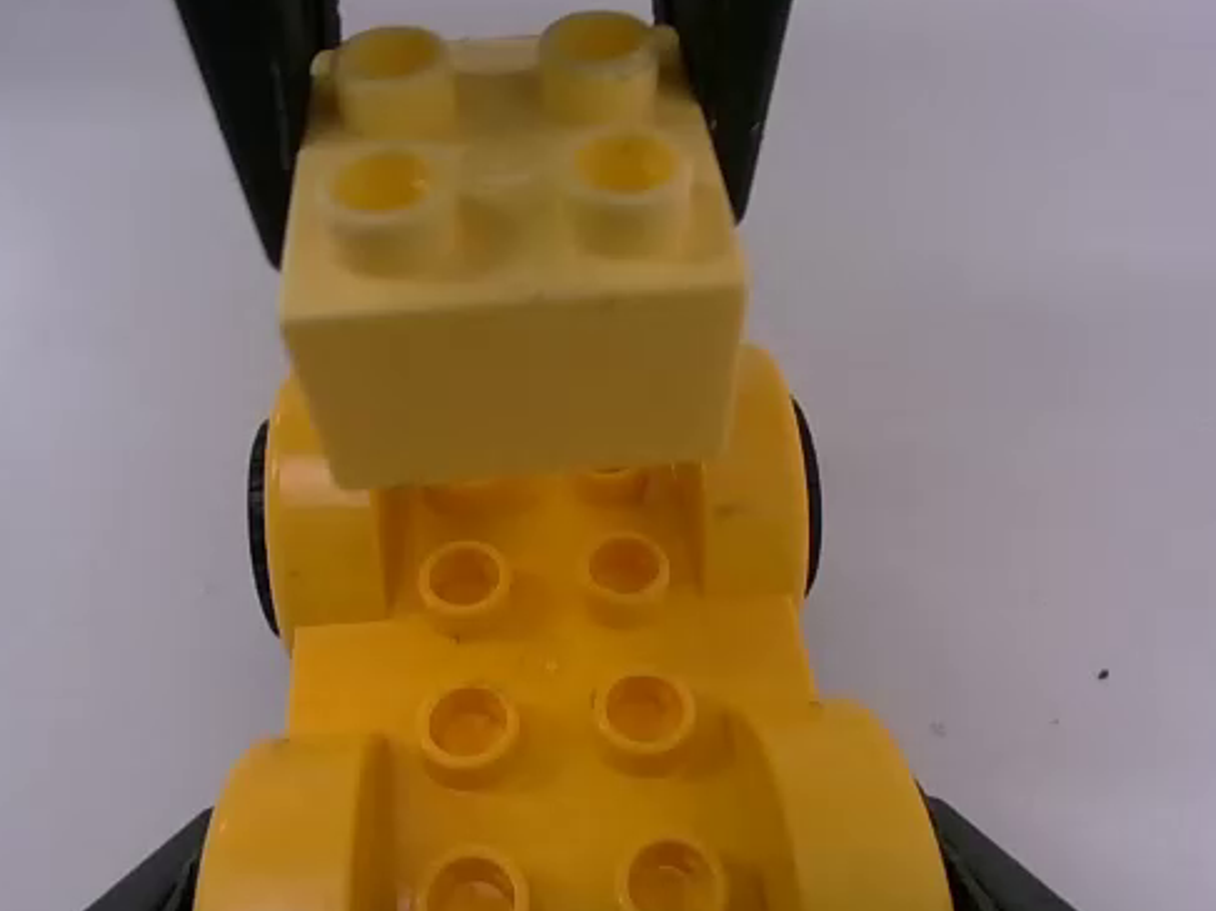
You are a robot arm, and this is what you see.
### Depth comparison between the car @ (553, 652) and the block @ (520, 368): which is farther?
the car

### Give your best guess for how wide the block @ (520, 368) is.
32 millimeters

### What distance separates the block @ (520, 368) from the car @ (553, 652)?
36 millimeters

